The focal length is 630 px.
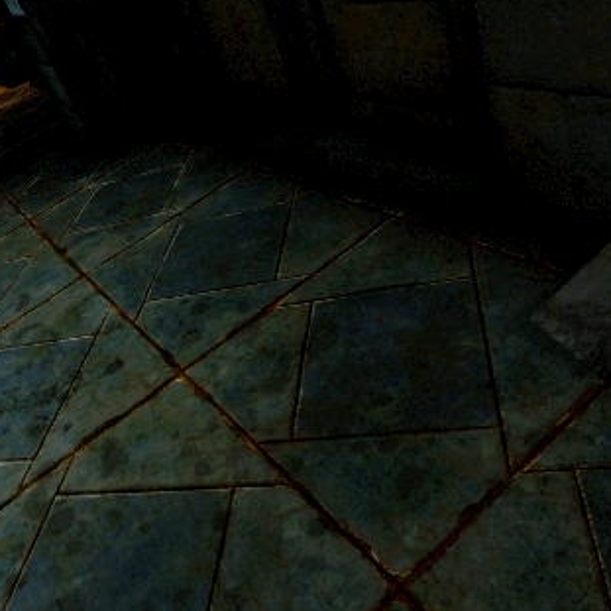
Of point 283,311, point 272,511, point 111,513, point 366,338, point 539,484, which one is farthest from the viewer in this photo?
point 283,311

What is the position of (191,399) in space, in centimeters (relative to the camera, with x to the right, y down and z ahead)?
(-35, 28, 188)

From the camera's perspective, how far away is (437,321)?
1845 mm

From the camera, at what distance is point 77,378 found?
2.11 m

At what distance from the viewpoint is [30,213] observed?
3387mm

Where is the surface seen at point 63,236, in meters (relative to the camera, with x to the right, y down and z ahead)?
(-1.22, -0.35, 3.01)

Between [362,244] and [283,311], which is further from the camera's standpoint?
[362,244]

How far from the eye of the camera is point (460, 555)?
4.39 feet

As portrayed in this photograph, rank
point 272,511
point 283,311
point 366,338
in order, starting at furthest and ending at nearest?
1. point 283,311
2. point 366,338
3. point 272,511

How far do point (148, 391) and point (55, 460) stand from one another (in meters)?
0.34

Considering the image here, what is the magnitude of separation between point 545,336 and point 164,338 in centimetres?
118

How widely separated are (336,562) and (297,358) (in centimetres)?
63

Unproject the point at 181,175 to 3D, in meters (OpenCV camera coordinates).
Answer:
(-0.65, -0.67, 3.14)

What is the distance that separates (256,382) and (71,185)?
7.44ft

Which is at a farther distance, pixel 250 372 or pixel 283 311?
pixel 283 311

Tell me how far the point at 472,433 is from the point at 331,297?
0.68m

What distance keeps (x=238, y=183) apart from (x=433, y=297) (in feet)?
4.24

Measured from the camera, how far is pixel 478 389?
5.34ft

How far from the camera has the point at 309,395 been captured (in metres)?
1.76

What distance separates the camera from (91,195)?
3.31 meters

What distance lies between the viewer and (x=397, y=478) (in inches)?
59.1

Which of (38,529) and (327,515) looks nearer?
(327,515)

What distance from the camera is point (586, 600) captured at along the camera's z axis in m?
1.23
